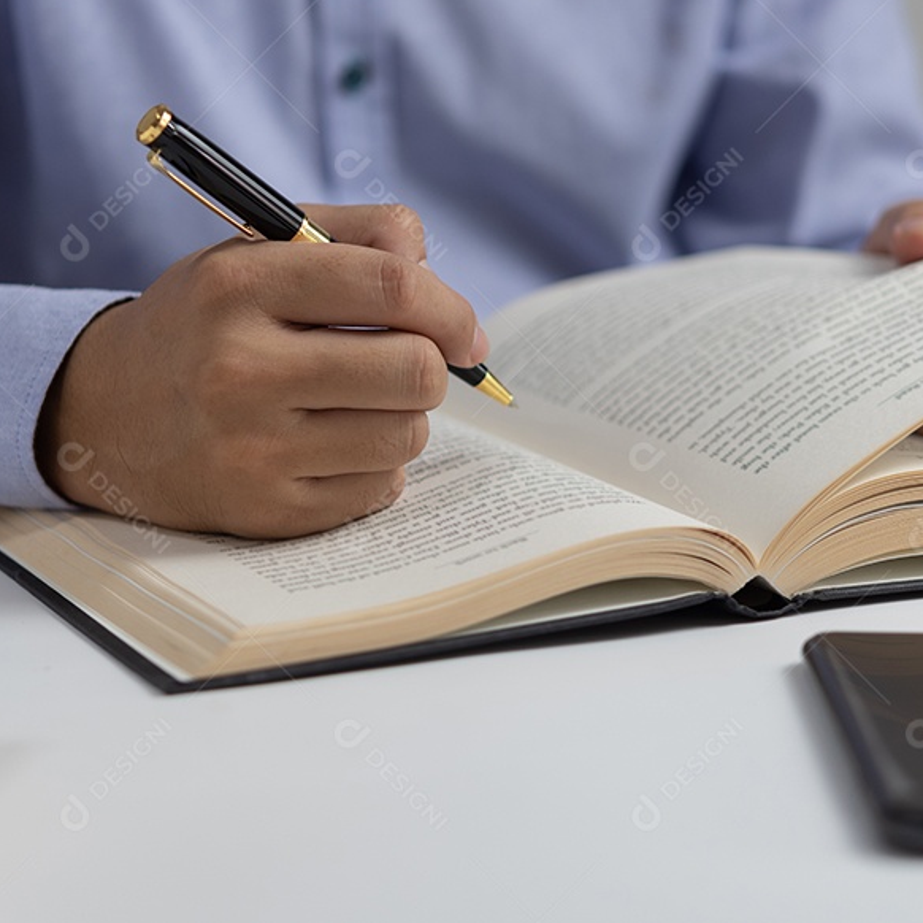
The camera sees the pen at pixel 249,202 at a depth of 0.55m.
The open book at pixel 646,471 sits 0.57m from the camera.
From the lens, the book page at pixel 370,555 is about 0.52m away.
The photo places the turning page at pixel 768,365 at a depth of 0.59m.
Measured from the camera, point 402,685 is 0.48m away.
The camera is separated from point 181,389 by 0.54m.
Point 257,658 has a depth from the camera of 0.48m.
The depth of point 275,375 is 0.53m.
